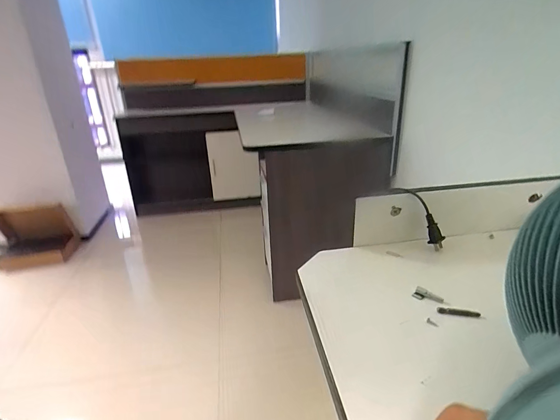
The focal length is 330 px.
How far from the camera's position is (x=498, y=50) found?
3.944ft

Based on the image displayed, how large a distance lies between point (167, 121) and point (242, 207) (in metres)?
0.71

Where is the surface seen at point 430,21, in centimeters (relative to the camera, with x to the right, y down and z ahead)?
(48.1, -60.3, 106.5)

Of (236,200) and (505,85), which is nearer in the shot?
(505,85)

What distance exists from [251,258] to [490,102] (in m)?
1.34

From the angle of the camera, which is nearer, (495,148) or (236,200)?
(495,148)

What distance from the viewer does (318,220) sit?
5.320 ft

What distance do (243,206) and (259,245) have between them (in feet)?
1.45

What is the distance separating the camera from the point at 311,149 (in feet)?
4.25

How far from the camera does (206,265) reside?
7.037ft

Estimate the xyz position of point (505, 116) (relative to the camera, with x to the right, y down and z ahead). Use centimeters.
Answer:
(93.3, -38.7, 137.9)

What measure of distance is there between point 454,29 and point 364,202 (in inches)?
37.29

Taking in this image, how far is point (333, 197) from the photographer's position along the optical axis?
154.2 centimetres

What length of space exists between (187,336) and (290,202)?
4.708 feet

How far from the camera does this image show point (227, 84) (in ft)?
6.50

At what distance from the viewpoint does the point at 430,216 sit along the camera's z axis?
21.58 inches

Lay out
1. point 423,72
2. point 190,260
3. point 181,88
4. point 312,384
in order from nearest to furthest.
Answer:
point 423,72, point 312,384, point 181,88, point 190,260

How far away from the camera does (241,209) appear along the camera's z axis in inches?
87.50

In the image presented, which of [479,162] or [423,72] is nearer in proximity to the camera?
[423,72]

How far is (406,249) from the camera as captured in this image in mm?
554

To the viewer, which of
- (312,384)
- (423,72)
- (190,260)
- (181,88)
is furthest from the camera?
(190,260)

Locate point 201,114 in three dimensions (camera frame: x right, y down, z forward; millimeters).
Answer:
(-475, -578, 2030)

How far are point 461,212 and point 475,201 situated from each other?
0.092 feet
